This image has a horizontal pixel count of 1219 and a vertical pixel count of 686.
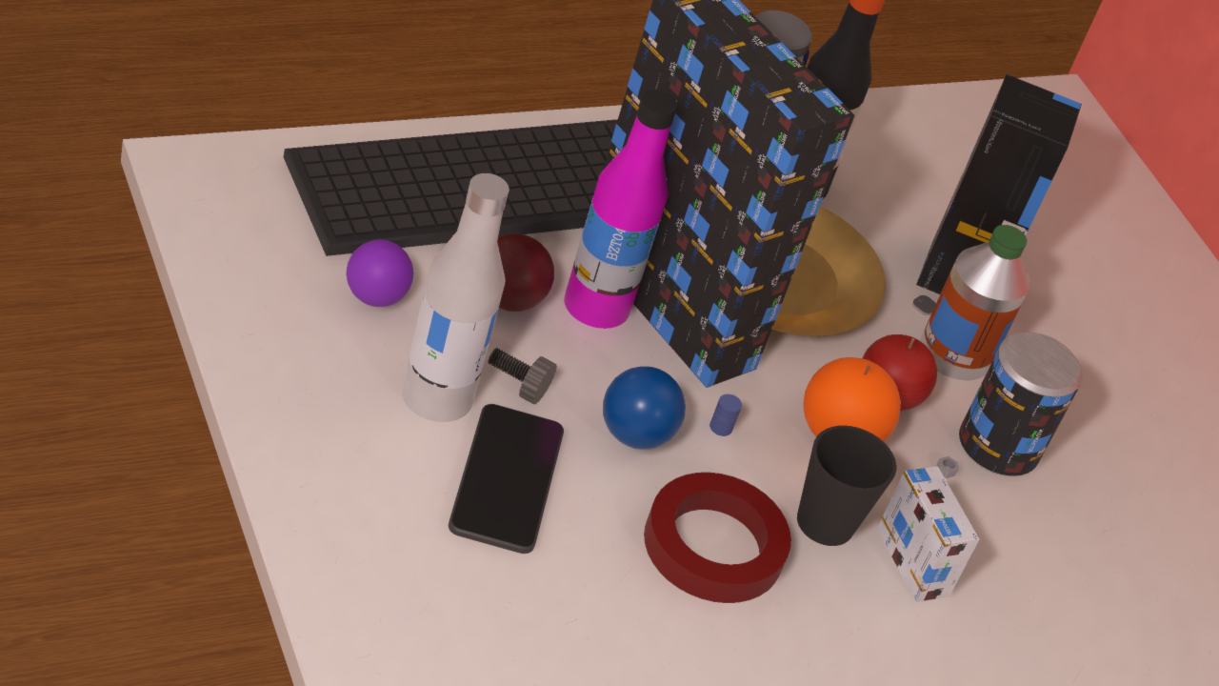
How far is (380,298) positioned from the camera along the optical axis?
6.092ft

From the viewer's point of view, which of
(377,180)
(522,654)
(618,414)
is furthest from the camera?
(377,180)

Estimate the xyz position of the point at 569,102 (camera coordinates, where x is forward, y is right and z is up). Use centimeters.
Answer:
(352.2, -6.4, 38.2)

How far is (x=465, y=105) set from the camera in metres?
3.46

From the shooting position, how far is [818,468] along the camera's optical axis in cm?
175.6

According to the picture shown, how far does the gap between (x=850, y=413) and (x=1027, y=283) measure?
0.22m

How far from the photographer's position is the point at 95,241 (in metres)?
3.06

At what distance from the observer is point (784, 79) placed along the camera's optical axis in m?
1.75

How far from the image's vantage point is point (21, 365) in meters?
2.88

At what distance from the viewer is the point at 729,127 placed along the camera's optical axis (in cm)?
177.9

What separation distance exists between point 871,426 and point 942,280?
0.26 m

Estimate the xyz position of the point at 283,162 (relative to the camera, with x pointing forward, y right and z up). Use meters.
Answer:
(1.990, -0.292, 0.162)

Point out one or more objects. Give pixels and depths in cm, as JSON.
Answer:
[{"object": "ball", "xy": [644, 408], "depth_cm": 179.0}, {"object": "cup", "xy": [843, 483], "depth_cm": 174.8}]

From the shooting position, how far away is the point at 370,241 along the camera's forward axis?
73.55 inches

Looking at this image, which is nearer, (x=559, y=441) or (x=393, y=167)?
(x=559, y=441)

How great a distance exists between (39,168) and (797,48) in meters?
1.48

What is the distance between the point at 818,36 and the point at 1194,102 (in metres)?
1.64

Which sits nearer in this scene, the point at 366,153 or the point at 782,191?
the point at 782,191
